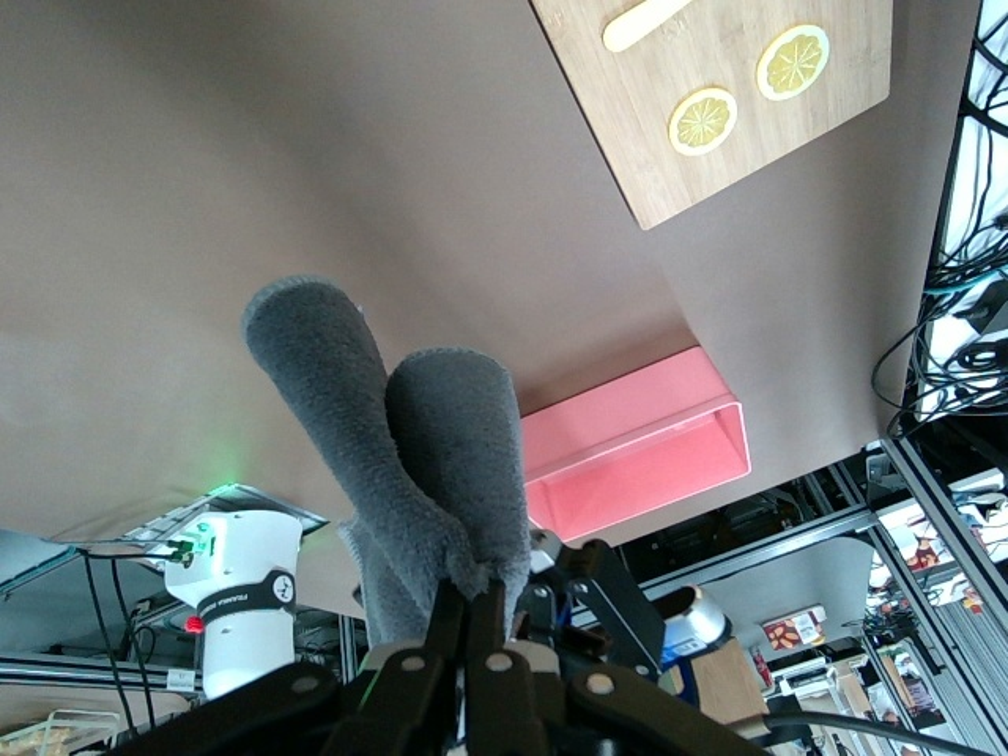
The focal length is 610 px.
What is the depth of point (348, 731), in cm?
9.0
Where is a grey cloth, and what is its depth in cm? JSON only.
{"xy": [415, 536], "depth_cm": 16.5}
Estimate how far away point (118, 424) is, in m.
0.672
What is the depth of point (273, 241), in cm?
53.0
